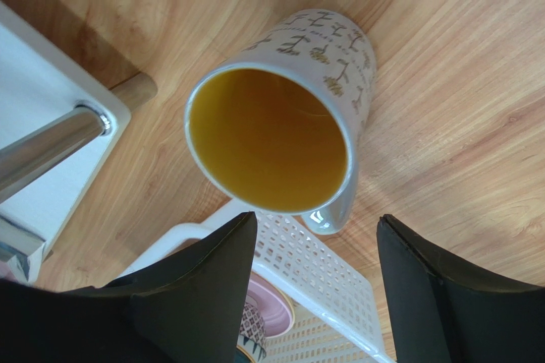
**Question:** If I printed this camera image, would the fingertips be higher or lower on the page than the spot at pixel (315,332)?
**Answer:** higher

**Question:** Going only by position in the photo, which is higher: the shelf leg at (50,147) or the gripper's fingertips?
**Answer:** the shelf leg at (50,147)

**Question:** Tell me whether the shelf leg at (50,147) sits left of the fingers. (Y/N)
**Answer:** Y

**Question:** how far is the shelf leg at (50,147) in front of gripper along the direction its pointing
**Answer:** 7.0 centimeters

